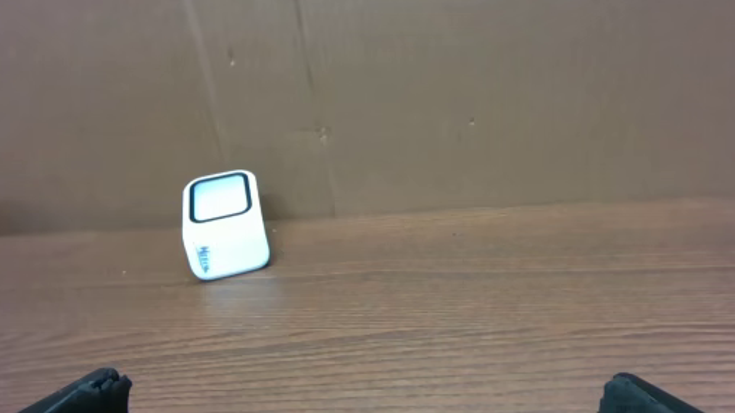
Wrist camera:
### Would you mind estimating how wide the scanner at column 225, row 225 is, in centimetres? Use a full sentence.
The span of the scanner at column 225, row 225 from edge to edge is 9.2 centimetres.

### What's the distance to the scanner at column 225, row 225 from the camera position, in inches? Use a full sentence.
From the viewpoint of this photo, the scanner at column 225, row 225 is 20.7 inches away.

